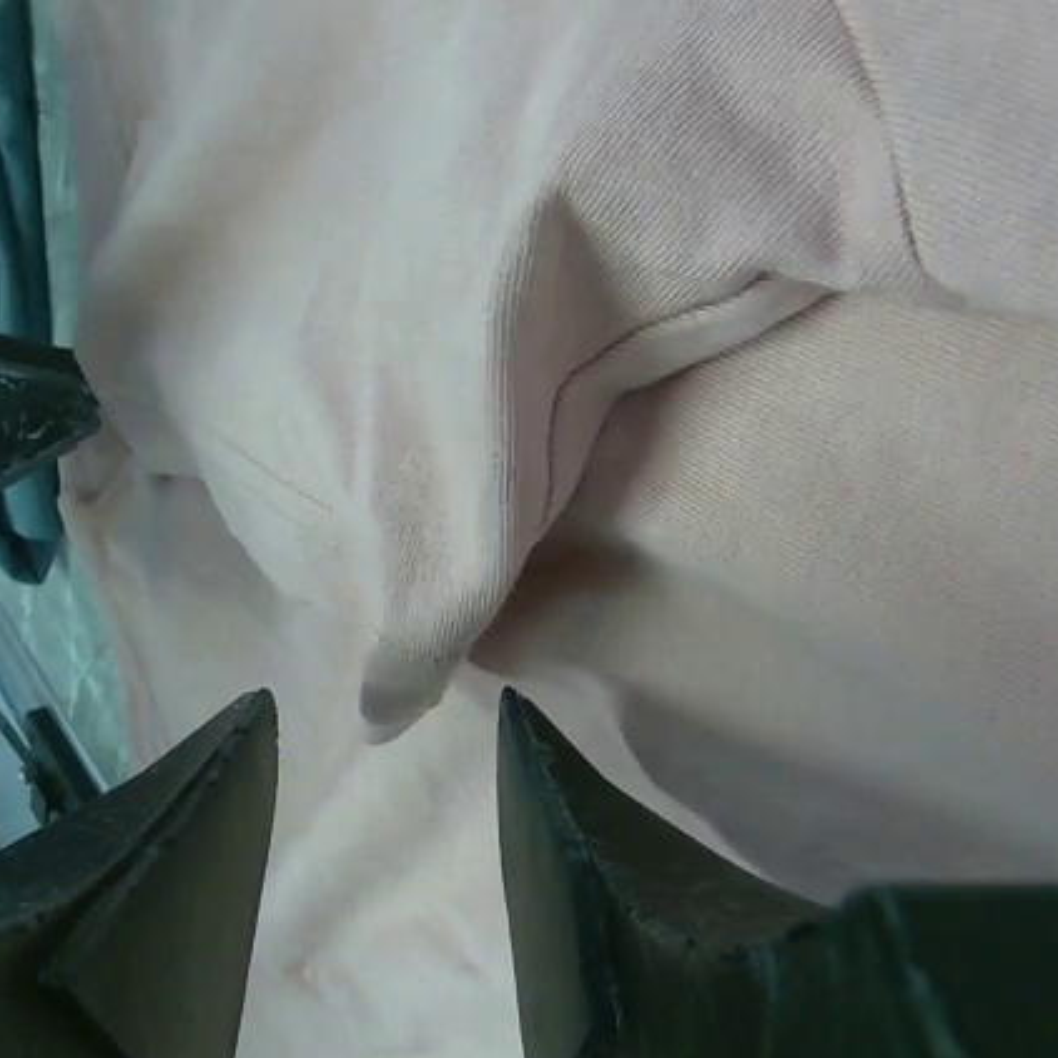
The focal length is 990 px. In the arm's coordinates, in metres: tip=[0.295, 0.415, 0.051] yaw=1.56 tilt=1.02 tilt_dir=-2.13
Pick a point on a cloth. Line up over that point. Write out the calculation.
Cloth: at (695, 369)
Where the gripper would land: (399, 713)
Error right in the picture ≈ 0.027 m
Error up in the picture ≈ 0.053 m
Picture right, in the arm's axes = (cos(yaw), sin(yaw)) = (cos(1.56), sin(1.56)) = (0.011, 1.000)
Picture up, in the arm's axes = (-sin(yaw), cos(yaw)) = (-1.000, 0.011)
Move = error right * picture right + error up * picture up = 0.027 * (0.011, 1.000) + 0.053 * (-1.000, 0.011) = (-0.053, 0.028) m
New position = tip + move = (0.295, 0.415) + (-0.053, 0.028) = (0.242, 0.443) m
Distance to move = sqrt((-0.053)^2 + 0.028^2) = 0.060 m
Lined up before the move (within 0.02 m)? 0.060 >= 0.02, so no
